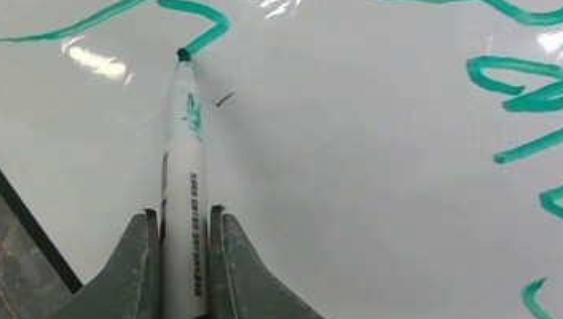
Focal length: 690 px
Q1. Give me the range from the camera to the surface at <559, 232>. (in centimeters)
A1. 18.8 cm

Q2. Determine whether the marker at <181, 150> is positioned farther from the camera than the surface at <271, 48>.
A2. no

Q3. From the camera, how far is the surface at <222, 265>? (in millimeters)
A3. 111 mm

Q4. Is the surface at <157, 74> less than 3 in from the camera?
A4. no

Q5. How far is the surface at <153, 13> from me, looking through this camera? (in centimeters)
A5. 17.8 cm

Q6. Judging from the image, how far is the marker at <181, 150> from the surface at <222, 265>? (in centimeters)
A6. 4.9 cm

